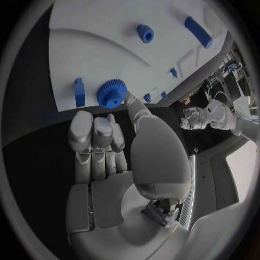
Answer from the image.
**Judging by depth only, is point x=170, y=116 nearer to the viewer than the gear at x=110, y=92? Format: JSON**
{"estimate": false}

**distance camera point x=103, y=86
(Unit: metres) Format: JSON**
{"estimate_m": 0.108}

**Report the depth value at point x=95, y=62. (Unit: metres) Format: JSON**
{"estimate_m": 0.071}

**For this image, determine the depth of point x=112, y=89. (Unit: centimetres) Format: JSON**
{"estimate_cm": 11.4}

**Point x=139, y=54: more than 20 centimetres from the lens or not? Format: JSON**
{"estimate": false}

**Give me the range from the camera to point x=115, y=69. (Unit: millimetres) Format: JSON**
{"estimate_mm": 95}

